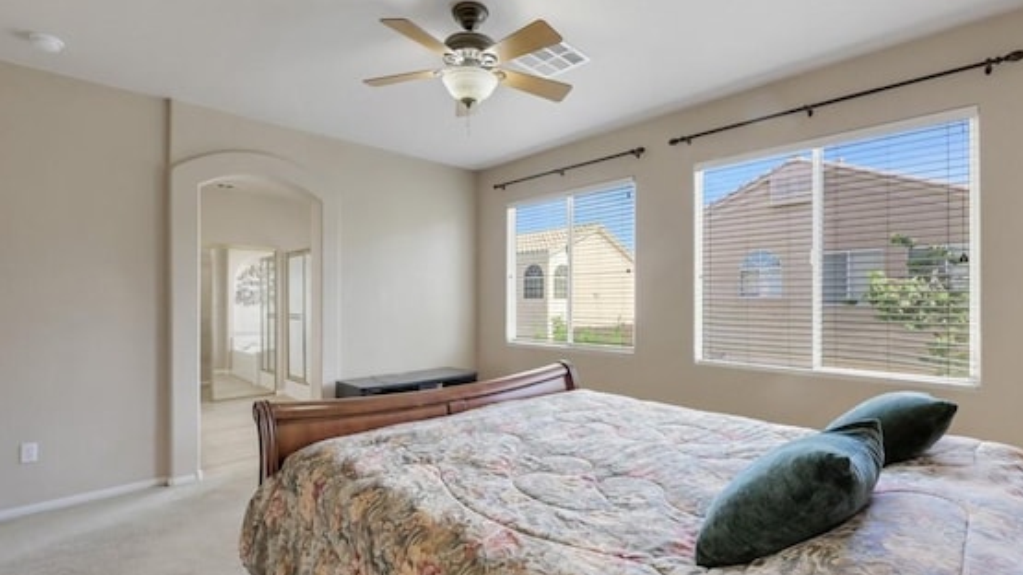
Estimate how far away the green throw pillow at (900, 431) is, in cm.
157.1
